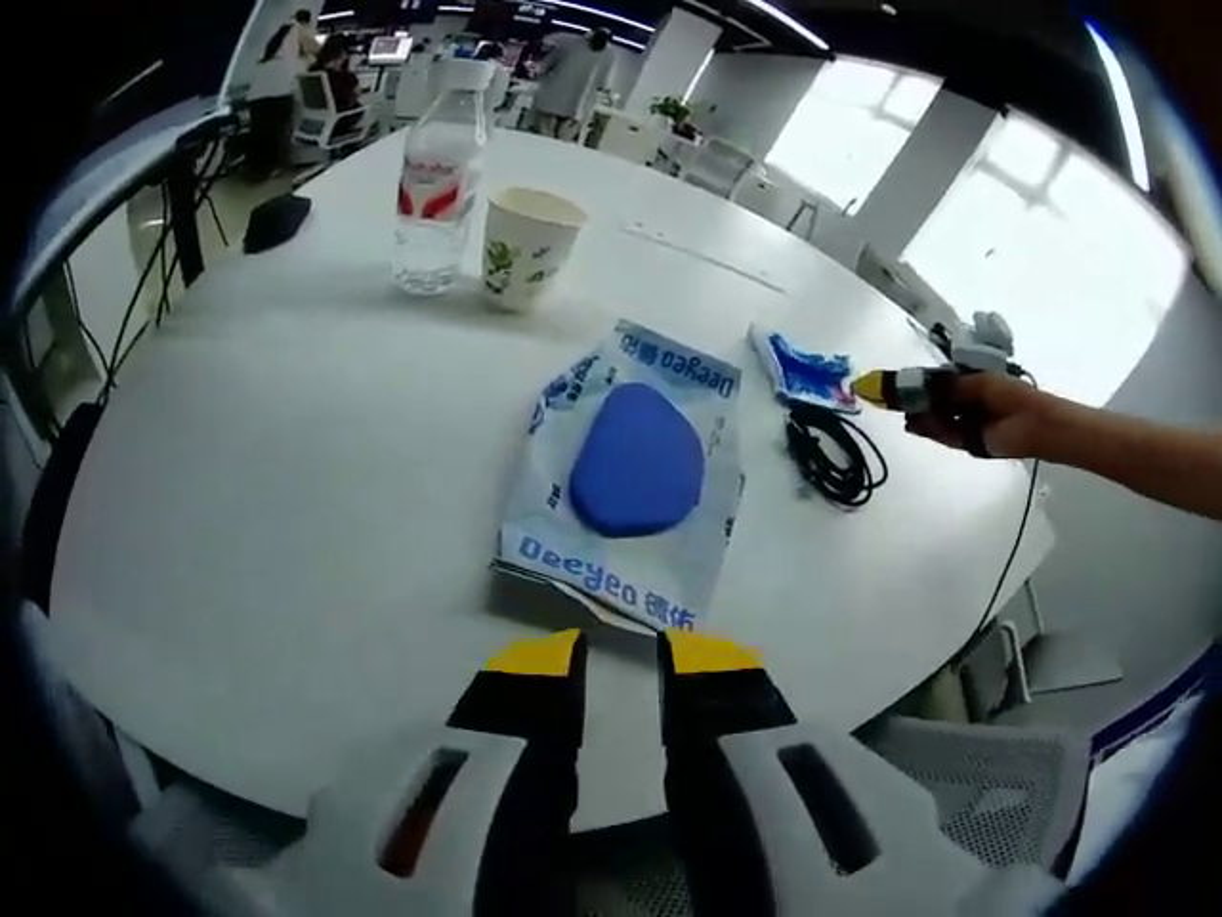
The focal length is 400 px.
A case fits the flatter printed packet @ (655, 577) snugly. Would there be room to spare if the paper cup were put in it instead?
yes
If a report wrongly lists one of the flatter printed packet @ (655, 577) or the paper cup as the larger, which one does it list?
the paper cup
